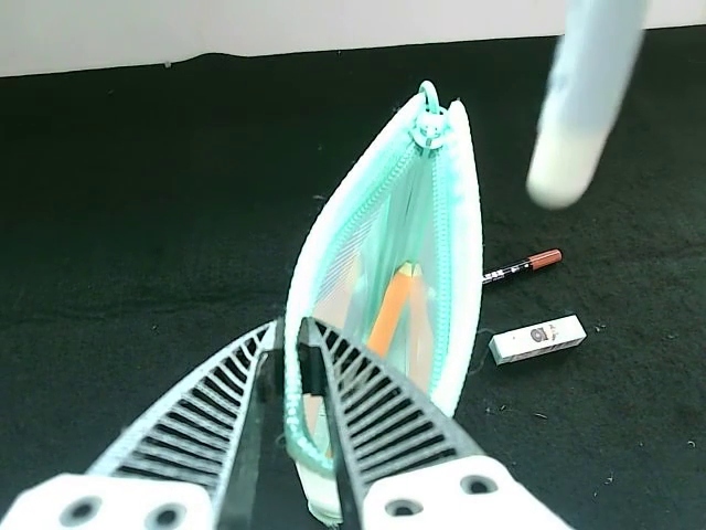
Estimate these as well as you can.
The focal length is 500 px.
**Question:** distance camera the surface at <392, 433>
I need it in cm. Leave out the unit.
**Answer:** 9.3

**Question:** Along the viewing direction, how far away is the surface at <221, 396> (cm)? Leave out the unit.
**Answer:** 10.5

**Question:** From the surface at <444, 485>, how far is the surface at <221, 396> (cm)? Leave out the unit.
**Answer:** 5.1

**Question:** Which is the far one, the surface at <444, 485> or the surface at <233, 368>?
**Answer:** surface at <233, 368>

**Question:** what is distance of the surface at <400, 462> to the camera
I need it in cm. Leave out the unit.
**Answer:** 8.6

**Question:** Please tell me the depth of the surface at <313, 347> as seen from the camera. I need it in cm. Leave out the unit.
**Answer:** 12.5

**Question:** Tell me the distance from the viewpoint to the surface at <216, 470>. I need it in cm. Leave out the unit.
**Answer:** 8.6

